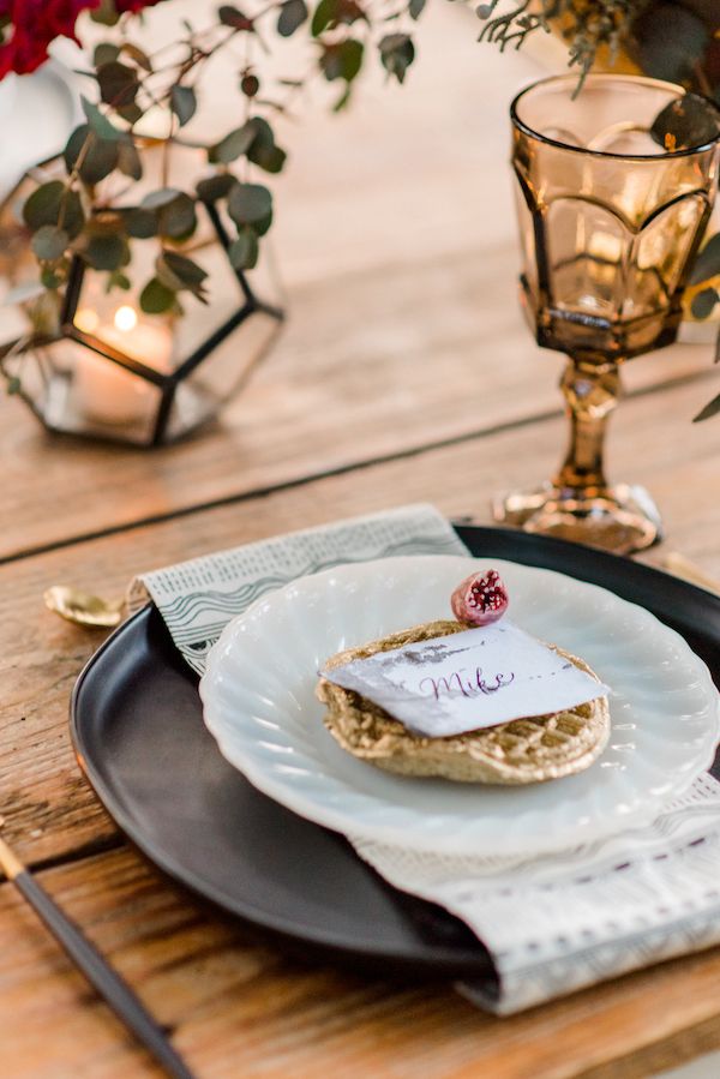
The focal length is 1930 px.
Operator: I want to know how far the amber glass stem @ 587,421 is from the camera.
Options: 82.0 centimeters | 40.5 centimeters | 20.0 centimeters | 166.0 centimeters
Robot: 82.0 centimeters
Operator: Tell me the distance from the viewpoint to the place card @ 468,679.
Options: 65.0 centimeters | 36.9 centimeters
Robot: 65.0 centimeters
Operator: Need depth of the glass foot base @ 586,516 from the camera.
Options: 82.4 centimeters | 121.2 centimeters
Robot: 82.4 centimeters
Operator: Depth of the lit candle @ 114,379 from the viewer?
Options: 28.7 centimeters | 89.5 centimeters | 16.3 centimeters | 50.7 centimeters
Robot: 89.5 centimeters
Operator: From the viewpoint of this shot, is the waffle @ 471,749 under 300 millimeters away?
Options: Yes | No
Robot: No
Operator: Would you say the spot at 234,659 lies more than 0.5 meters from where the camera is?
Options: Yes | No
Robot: Yes
